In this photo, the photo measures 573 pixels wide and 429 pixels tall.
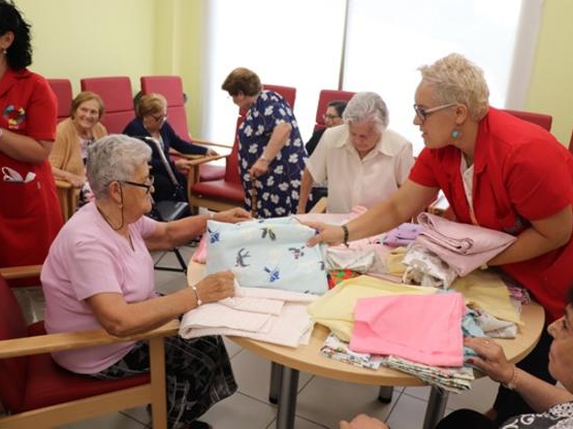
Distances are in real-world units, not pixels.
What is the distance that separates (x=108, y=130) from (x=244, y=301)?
10.5 feet

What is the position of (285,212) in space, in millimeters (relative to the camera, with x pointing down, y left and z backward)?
(-9, 7, -3065)

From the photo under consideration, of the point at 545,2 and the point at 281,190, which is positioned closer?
the point at 281,190

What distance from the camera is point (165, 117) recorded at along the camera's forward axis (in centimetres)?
369

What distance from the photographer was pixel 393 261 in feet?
5.43

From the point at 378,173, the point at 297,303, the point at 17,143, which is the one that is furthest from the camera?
the point at 378,173

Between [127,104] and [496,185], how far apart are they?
3.54 m

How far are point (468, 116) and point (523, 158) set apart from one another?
7.7 inches

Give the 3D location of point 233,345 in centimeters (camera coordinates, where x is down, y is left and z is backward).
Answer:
(66, 26, -254)

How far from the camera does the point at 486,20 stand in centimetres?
408

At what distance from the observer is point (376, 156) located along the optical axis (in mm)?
2244

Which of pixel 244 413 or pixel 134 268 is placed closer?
pixel 134 268

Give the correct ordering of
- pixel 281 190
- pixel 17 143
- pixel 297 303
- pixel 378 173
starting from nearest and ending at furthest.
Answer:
pixel 297 303 → pixel 17 143 → pixel 378 173 → pixel 281 190

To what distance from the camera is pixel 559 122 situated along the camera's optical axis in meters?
4.05

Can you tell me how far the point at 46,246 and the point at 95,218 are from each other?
78 cm

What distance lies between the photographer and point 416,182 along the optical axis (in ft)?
5.77

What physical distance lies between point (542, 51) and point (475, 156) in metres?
3.09

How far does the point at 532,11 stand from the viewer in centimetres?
392

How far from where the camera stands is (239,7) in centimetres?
493

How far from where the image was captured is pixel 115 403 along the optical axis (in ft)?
4.82

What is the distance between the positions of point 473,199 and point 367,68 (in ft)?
10.7

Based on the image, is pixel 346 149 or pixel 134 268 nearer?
pixel 134 268

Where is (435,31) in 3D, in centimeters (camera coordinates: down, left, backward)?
(-151, -123, -424)
